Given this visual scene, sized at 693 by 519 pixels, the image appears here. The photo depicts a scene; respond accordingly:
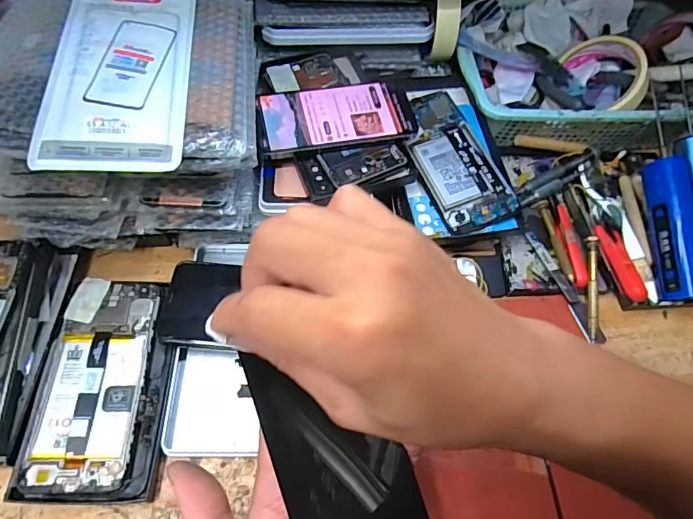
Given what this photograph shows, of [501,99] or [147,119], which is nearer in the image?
[147,119]

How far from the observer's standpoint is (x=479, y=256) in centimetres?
45.6

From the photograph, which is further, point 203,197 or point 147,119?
point 203,197

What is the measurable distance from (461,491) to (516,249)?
22.6 centimetres

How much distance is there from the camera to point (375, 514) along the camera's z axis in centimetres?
24.9

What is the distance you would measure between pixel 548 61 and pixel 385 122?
0.214 m

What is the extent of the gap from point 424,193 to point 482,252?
81 mm

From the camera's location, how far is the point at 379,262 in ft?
0.576

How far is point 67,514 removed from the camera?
33.2 cm

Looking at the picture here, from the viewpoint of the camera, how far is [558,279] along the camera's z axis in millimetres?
433

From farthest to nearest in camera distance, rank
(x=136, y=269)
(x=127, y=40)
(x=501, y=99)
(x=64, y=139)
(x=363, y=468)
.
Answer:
(x=501, y=99), (x=136, y=269), (x=127, y=40), (x=64, y=139), (x=363, y=468)

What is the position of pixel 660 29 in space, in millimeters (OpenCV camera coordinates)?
(358, -262, 542)

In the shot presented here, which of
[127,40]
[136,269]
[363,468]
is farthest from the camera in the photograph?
[136,269]

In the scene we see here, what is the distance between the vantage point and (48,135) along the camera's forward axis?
308 millimetres

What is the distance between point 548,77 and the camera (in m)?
0.495

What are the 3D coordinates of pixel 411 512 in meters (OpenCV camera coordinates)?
(0.035, 0.135, 0.252)

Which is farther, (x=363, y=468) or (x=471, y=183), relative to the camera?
(x=471, y=183)

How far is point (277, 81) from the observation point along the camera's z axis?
17.68 inches

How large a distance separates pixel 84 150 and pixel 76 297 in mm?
144

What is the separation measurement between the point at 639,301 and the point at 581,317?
0.049m

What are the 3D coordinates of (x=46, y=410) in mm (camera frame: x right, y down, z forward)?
(-222, 112, 350)

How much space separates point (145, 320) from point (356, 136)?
23.6 cm

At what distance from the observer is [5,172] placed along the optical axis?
1.185 feet
